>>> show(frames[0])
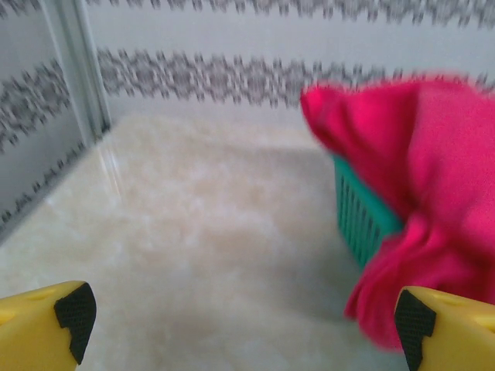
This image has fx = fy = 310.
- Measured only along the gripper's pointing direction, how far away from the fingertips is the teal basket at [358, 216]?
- 6.0 inches
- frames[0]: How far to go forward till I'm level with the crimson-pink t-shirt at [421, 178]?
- 2.7 inches
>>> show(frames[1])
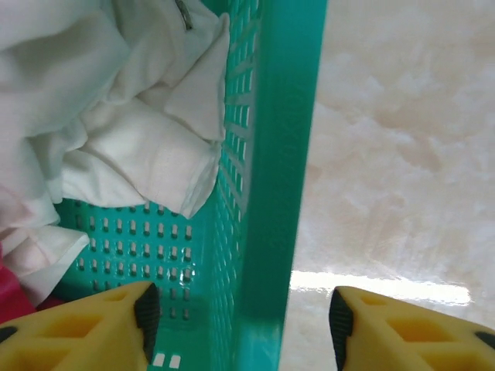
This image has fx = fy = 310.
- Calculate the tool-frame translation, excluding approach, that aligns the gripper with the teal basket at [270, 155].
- right 0.2 inches / up 1.8 inches
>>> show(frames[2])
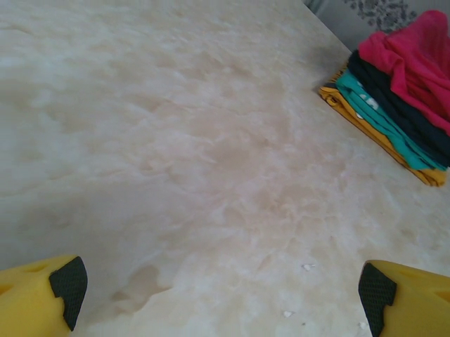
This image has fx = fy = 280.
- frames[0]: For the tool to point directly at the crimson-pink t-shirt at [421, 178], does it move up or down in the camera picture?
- up
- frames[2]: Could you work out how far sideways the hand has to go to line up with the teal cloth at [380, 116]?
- right 9.5 inches
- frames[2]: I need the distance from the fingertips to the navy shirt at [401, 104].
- 16.5 inches
